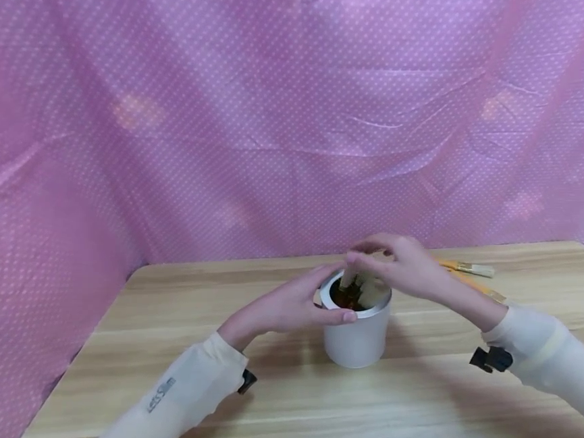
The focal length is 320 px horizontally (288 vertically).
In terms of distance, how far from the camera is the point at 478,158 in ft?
1.838

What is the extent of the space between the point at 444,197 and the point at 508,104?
216 mm

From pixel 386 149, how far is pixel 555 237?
502 millimetres

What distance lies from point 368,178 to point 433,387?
382 millimetres

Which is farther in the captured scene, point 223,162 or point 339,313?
point 223,162

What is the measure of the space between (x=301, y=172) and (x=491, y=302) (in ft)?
1.268

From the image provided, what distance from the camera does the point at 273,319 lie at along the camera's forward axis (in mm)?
401

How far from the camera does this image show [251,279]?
72.2 centimetres

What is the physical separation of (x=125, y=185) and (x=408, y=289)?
1.740 feet

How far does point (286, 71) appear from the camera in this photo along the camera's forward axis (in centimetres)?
47.4

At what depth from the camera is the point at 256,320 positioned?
1.303 feet

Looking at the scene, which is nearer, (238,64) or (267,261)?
(238,64)

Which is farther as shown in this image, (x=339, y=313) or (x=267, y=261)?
(x=267, y=261)

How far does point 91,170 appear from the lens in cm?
61.5

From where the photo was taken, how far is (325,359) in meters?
0.523

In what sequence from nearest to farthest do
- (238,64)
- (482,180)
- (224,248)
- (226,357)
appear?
(226,357), (238,64), (482,180), (224,248)

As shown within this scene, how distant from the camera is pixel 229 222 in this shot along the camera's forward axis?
27.13 inches

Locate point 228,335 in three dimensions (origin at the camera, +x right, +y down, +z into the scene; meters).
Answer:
(-0.071, 0.147, 0.393)

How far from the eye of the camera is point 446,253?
676mm

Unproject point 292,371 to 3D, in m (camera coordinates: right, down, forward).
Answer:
(0.002, 0.256, 0.503)

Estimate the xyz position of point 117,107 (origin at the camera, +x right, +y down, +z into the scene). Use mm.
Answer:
(-260, -187, 540)

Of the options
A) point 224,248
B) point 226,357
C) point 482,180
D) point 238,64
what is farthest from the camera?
point 224,248

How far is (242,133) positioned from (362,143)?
199mm
